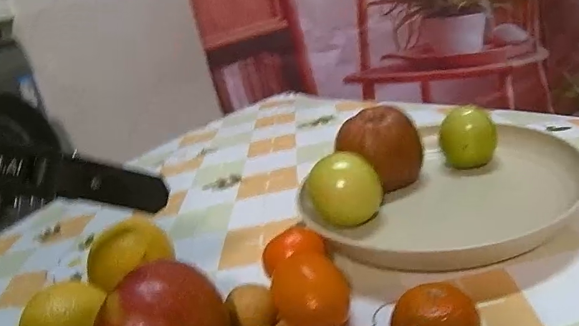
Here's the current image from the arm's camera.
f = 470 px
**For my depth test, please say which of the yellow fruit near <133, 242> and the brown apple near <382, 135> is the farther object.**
the brown apple

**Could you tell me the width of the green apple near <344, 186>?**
around 1.7 inches

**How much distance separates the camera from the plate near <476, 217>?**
around 11.1 inches

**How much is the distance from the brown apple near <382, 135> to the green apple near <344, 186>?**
around 2.2 inches

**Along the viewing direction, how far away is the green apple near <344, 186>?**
around 11.1 inches

